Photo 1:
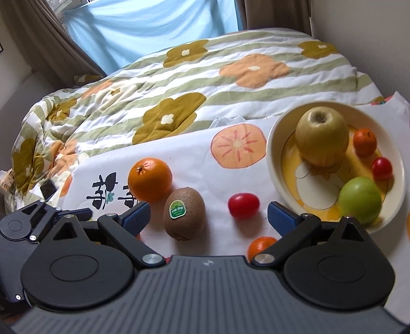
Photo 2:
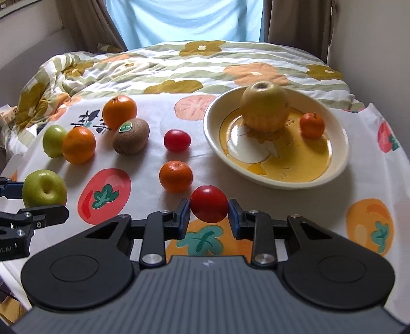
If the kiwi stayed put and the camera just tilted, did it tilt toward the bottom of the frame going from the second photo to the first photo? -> no
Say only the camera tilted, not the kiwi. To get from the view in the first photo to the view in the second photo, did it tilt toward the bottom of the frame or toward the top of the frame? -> toward the bottom of the frame
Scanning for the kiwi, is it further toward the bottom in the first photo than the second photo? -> yes
